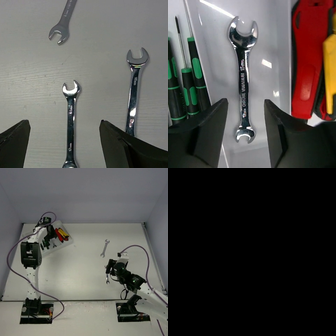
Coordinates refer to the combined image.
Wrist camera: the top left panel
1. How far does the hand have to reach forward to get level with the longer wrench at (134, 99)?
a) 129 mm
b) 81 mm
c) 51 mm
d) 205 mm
b
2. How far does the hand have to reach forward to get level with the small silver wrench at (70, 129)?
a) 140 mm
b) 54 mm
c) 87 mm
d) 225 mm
b
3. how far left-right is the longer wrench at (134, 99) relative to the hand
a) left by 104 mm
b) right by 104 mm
b
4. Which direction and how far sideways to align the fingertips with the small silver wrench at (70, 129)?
Right by 11 mm.
